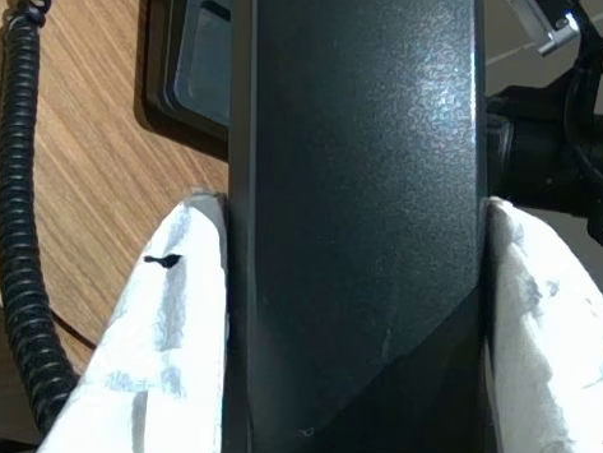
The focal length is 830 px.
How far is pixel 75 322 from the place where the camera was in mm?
392

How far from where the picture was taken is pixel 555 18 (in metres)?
0.45

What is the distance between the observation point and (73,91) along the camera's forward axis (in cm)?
42.5

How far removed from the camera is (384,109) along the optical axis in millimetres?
102

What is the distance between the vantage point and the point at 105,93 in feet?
1.45

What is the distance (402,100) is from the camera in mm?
102

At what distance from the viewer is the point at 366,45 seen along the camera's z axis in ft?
0.34

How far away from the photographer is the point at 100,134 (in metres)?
0.43

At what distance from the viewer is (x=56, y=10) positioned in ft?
1.41
